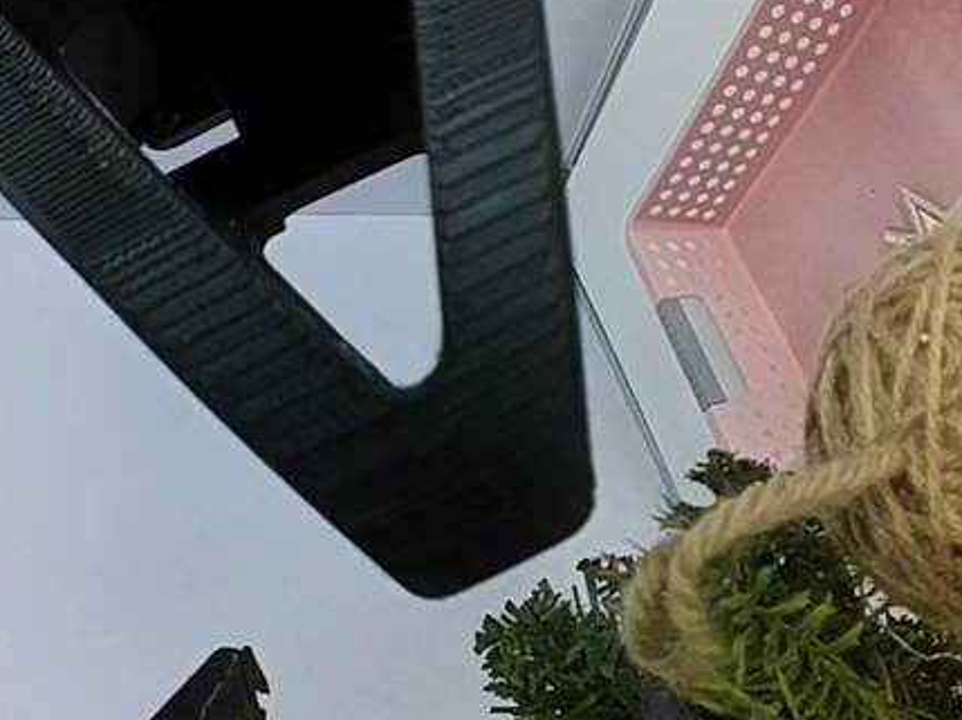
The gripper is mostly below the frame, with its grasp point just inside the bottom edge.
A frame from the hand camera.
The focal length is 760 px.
**Question:** How far is the pink basket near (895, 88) displaced sideways from the gripper fingers? Measure in cm. Leave out the unit. Positive means right.
**Answer:** 25.2

**Question:** I'm the arm. In my wrist camera, how far is the pink basket above or below where I'm pointing? Measure in cm. Leave out the unit. Use signs: + is down.
**Answer:** -3.2

**Question:** How far must the end effector move forward until its tips are level with the pink basket? Measure in cm. Leave out the unit.
**Answer:** 33.7

